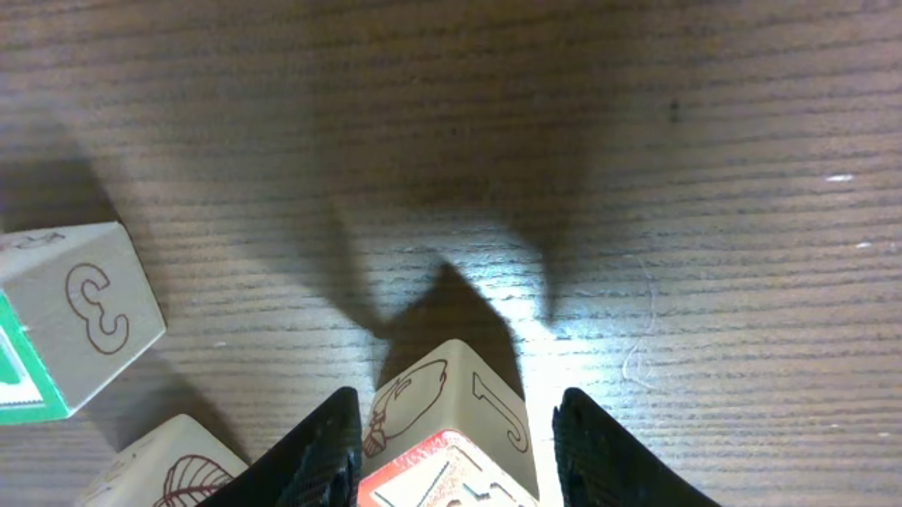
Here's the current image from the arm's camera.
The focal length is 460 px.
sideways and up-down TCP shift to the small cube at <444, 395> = Left by 0.001 m, up by 0.005 m.
